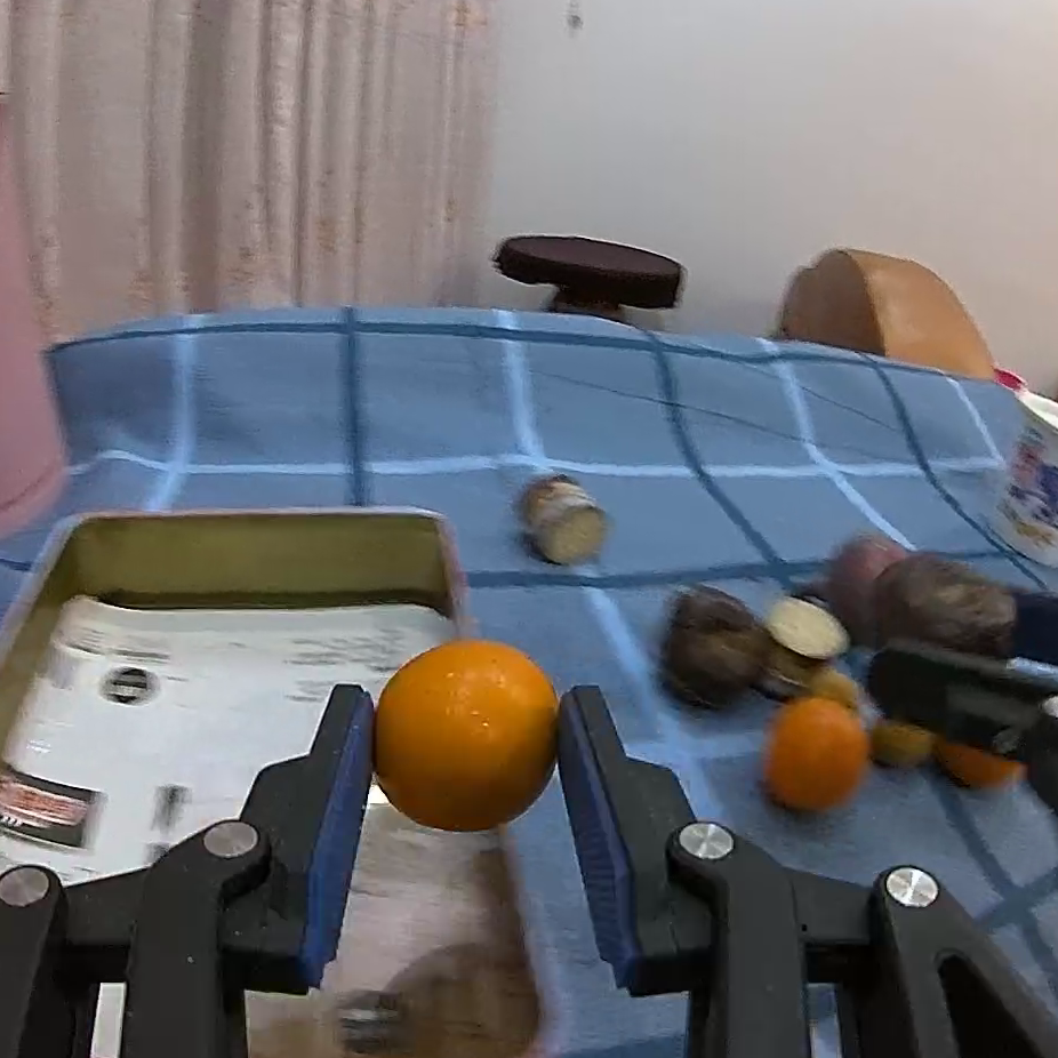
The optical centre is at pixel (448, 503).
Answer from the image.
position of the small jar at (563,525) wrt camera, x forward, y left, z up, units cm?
(31.6, -4.7, 0.1)
